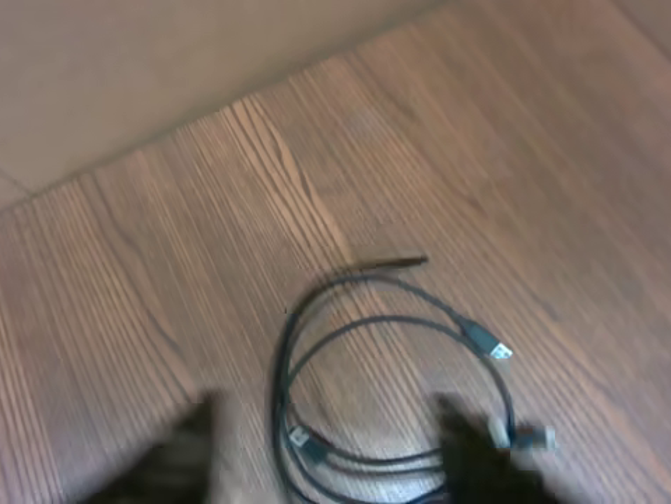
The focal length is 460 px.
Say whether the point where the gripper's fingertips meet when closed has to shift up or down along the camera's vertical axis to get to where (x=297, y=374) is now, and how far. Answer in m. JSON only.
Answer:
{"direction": "down", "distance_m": 0.064}

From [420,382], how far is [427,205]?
0.154m

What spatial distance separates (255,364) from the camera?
0.367 meters

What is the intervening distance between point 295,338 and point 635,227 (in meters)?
0.315

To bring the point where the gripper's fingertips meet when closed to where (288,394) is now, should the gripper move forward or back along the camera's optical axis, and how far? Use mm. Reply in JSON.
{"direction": "forward", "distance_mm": 264}

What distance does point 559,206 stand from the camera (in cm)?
40.8

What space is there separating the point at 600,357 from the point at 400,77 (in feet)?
1.021

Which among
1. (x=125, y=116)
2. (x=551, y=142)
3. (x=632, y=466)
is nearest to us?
(x=632, y=466)

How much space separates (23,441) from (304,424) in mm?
221

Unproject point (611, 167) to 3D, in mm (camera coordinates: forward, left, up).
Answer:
(421, -257, 79)

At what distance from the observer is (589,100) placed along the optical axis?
17.47 inches

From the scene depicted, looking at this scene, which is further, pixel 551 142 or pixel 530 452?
pixel 551 142

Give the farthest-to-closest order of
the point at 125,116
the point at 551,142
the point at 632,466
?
the point at 551,142 → the point at 125,116 → the point at 632,466

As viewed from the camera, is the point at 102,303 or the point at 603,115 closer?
the point at 102,303

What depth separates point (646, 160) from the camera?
42.3 centimetres

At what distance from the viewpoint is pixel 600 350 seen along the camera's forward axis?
369 millimetres

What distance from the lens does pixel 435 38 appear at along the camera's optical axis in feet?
1.532

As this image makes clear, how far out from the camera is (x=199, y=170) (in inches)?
16.57

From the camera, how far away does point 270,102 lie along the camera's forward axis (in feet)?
1.453

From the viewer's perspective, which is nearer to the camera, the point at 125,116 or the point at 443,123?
the point at 125,116

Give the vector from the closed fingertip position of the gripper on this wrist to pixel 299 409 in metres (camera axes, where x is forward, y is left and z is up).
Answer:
(0.261, 0.027, -0.090)

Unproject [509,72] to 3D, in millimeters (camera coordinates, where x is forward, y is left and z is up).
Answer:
(454, -174, 180)

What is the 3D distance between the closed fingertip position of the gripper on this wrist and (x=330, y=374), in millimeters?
276

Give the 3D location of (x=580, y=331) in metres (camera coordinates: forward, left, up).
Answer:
(0.374, -0.202, -0.065)

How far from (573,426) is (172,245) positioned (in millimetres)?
361

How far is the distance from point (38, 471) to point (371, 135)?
392mm

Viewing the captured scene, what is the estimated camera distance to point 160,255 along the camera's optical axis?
0.395 meters
